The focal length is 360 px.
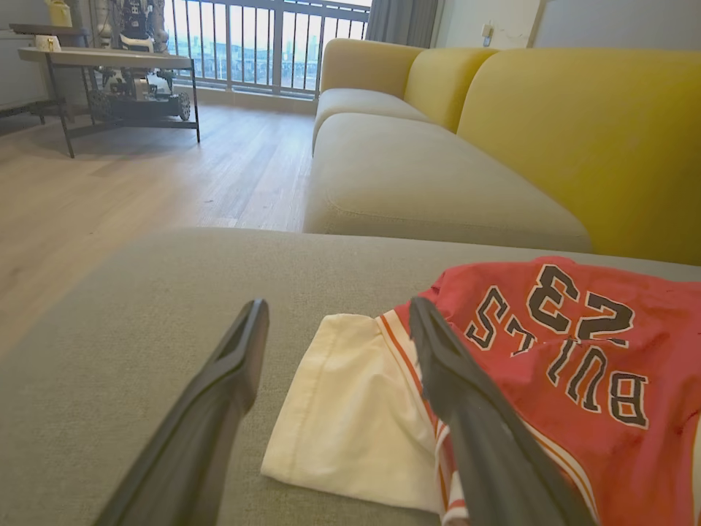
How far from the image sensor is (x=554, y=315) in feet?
1.004

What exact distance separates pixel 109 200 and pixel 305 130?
1.474m

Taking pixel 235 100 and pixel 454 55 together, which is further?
pixel 235 100

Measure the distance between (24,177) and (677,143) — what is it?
6.333 feet

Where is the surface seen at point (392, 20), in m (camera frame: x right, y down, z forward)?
(0.311, -1.814, 2.611)

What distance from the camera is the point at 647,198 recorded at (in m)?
0.639

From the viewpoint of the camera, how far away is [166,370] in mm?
250

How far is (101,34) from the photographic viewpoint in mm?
1837

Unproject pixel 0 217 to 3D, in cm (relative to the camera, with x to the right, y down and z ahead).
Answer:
(-108.8, -14.1, 102.7)

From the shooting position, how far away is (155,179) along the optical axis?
4.600 ft

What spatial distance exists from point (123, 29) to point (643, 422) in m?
2.602

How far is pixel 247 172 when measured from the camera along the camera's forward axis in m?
1.607

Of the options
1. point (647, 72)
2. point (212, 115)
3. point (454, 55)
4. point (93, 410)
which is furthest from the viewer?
point (212, 115)

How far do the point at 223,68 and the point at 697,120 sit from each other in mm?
3056

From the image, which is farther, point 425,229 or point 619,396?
point 425,229

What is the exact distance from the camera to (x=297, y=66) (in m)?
2.837

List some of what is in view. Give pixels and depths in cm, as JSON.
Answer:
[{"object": "yellow-backed sofa", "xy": [636, 145], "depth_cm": 65.1}]

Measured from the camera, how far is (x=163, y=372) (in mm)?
247
